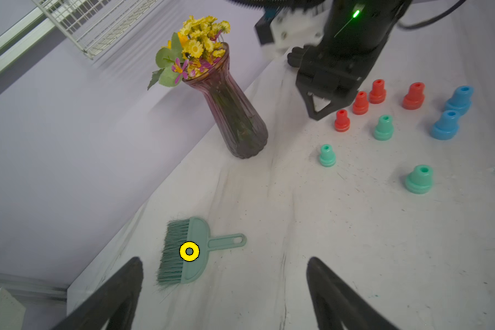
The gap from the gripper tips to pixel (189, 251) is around 312 mm.
